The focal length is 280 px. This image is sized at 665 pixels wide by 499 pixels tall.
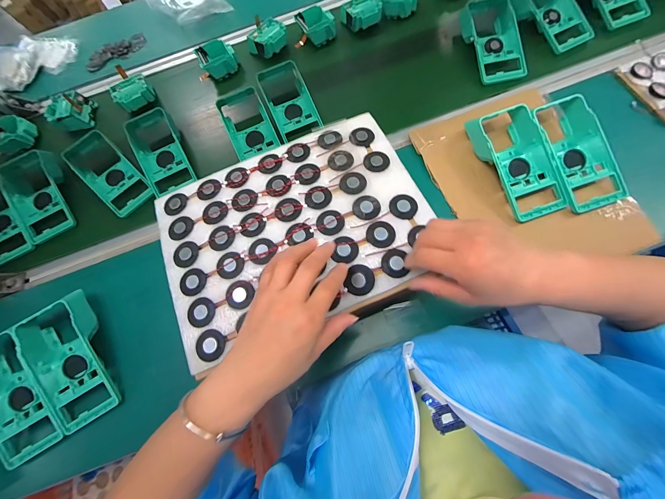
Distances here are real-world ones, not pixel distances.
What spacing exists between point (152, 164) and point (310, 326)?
513mm

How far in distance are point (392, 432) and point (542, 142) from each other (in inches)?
18.37

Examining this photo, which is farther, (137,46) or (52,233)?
(137,46)

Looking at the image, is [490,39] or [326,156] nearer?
[326,156]

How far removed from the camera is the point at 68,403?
0.41m

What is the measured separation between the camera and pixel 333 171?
371 millimetres

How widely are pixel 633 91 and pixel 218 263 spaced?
0.75m

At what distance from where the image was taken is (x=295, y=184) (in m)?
0.37

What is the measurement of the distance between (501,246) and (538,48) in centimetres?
60.8

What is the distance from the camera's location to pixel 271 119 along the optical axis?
1.736 ft

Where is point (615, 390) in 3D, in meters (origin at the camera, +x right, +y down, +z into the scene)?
(0.197, 0.099, 0.196)

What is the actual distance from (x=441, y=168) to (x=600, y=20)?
0.49 metres

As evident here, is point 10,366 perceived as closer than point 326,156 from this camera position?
No

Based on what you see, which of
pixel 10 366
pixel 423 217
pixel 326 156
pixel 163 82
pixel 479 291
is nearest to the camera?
pixel 479 291

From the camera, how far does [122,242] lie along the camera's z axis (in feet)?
1.75

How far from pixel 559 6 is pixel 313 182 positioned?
673 millimetres

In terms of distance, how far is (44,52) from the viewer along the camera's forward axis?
2.441 feet

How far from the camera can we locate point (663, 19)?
56.0 cm

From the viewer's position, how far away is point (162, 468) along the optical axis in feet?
0.84

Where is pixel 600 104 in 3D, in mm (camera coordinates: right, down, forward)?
(504, -273, 527)

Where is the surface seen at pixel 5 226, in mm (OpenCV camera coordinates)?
(-627, -44, 538)

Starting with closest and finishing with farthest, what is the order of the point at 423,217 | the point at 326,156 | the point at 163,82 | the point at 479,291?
the point at 479,291
the point at 423,217
the point at 326,156
the point at 163,82

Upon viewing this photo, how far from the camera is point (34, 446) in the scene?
1.335ft
